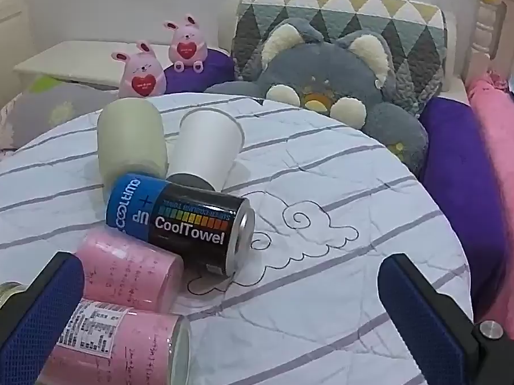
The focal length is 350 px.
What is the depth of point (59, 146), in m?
0.434
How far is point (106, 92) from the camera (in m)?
1.170
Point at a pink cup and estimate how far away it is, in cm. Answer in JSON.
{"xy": [126, 271], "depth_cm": 21.6}
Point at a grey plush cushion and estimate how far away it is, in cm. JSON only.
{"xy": [40, 109], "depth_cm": 114.6}
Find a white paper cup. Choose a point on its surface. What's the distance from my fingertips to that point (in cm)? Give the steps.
Where the fingertips would meet: at (232, 253), depth ≈ 12.9 cm
White paper cup: at (211, 138), depth ≈ 33.9 cm
Ahead = object depth - fingertip depth = 33.9 - 12.9 = 21.0 cm
Right of the fingertips ≈ -1.8 cm
Down from the fingertips ≈ -5.4 cm
Distance = √(ahead² + right² + down²) = √(21.0² + (-1.8)² + (-5.4)²) = 21.8 cm
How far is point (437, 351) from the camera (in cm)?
6.5
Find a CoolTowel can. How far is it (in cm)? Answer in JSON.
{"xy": [208, 228], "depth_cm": 24.7}
